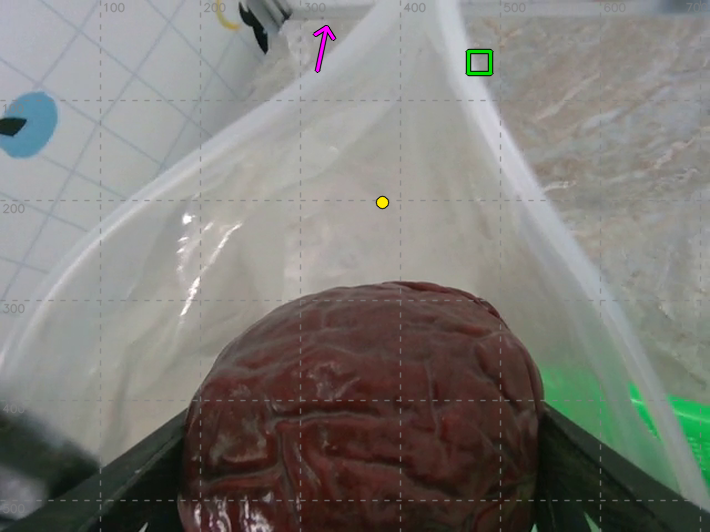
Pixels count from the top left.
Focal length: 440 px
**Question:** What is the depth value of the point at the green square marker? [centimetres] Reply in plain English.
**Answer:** Close to 49.5 cm.

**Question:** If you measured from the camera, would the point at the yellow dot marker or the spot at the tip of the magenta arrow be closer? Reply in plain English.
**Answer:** The point at the yellow dot marker, by the look of it.

